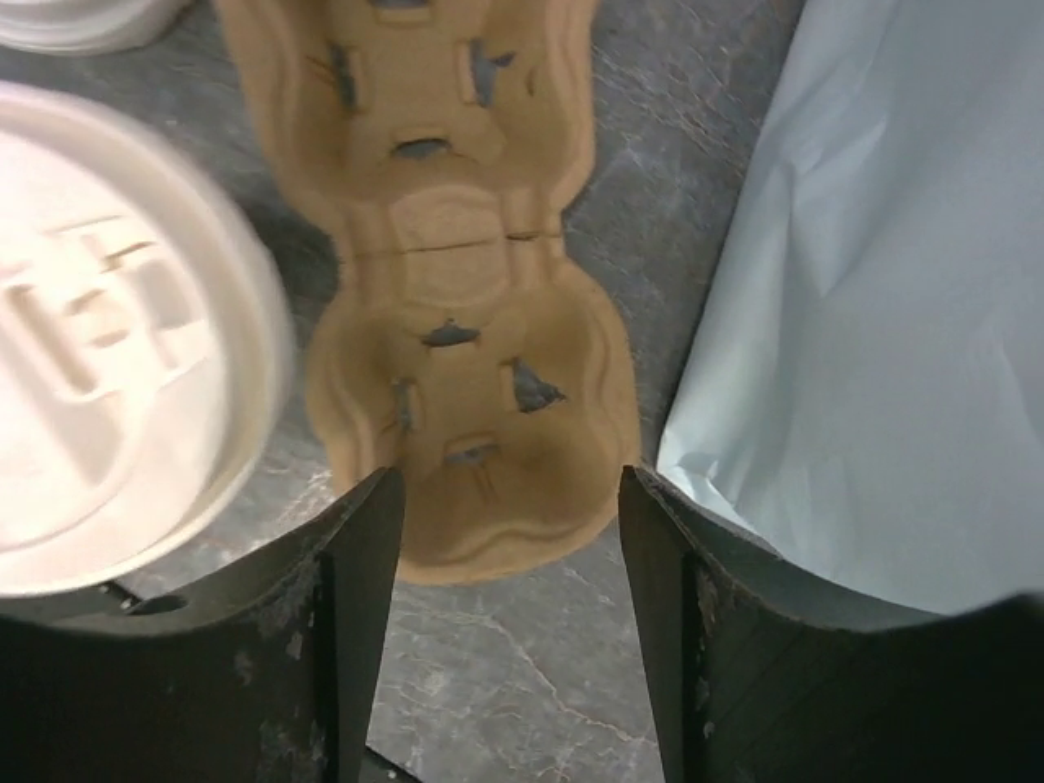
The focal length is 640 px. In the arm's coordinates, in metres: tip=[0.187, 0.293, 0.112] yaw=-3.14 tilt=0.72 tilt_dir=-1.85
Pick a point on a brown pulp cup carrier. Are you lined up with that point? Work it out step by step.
Brown pulp cup carrier: at (468, 358)
Where the gripper would land, going straight down: (451, 404)
Error right in the picture ≈ 0.007 m
Error up in the picture ≈ 0.018 m
Picture right, in the arm's axes = (cos(yaw), sin(yaw)) = (cos(-3.14), sin(-3.14)) = (-1.000, -0.002)
Picture up, in the arm's axes = (-sin(yaw), cos(yaw)) = (0.002, -1.000)
Move = error right * picture right + error up * picture up = 0.007 * (-1.000, -0.002) + 0.018 * (0.002, -1.000) = (-0.007, -0.018) m
Target = tip + move = (0.187, 0.293) + (-0.007, -0.018) = (0.180, 0.275) m
Distance to move = sqrt((-0.007)^2 + (-0.018)^2) = 0.019 m
Lined up (within 0.02 m)? 0.019 < 0.02, so yes
